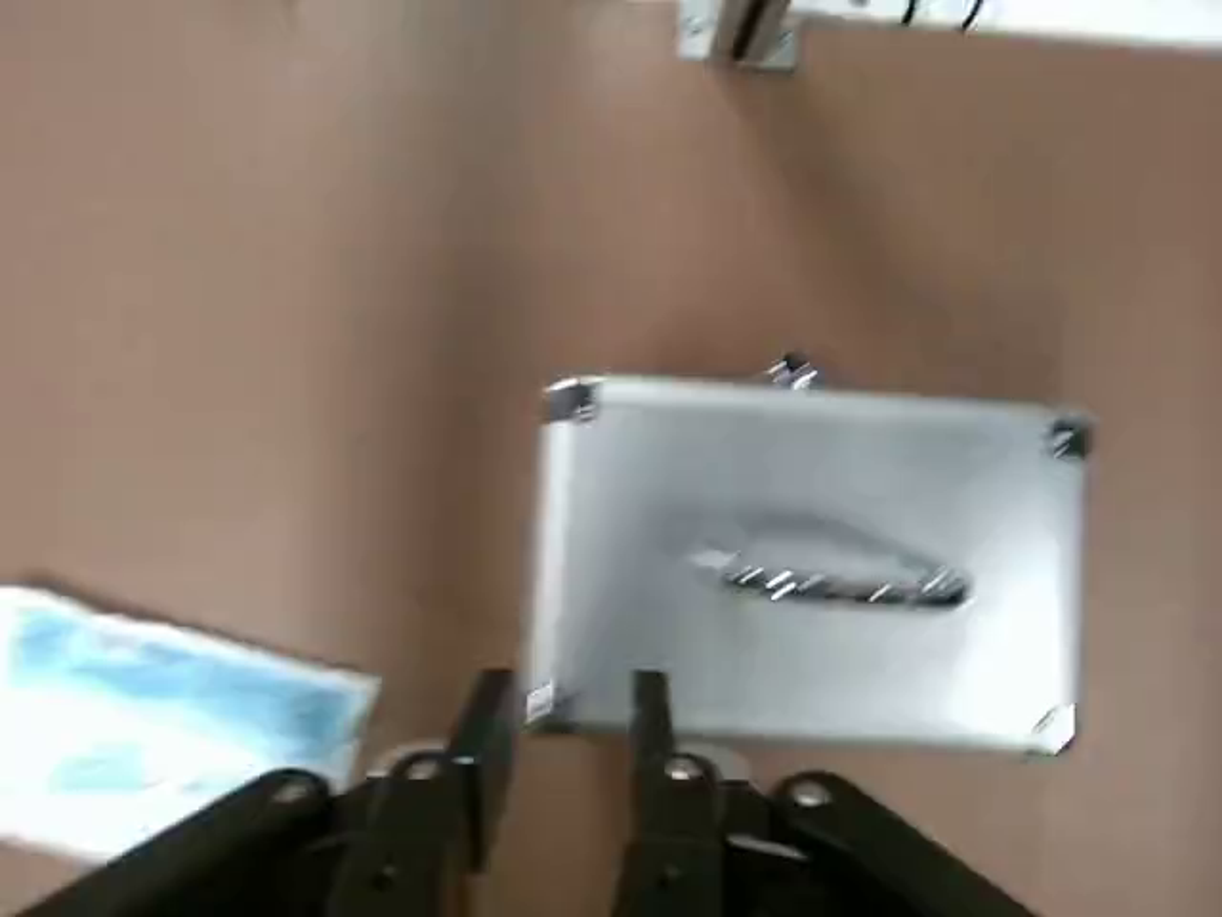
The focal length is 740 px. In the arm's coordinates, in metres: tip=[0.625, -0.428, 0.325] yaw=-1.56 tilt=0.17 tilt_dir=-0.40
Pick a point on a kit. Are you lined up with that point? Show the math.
Kit: at (812, 554)
Spot straight below the gripper: (575, 589)
Error right in the image ~ 0.113 m
Error up in the image ~ 0.016 m
Image right, in the arm's axes = (cos(yaw), sin(yaw)) = (cos(-1.56), sin(-1.56)) = (0.011, -1.000)
Image up, in the arm's axes = (-sin(yaw), cos(yaw)) = (1.000, 0.011)
Move = error right * image right + error up * image up = 0.113 * (0.011, -1.000) + 0.016 * (1.000, 0.011) = (0.017, -0.113) m
Goal = tip + move = (0.625, -0.428) + (0.017, -0.113) = (0.642, -0.541) m
Length of the move = sqrt(0.017**2 + (-0.113)**2) = 0.114 m
Lined up (within 0.02 m)? 0.114 >= 0.02, so no
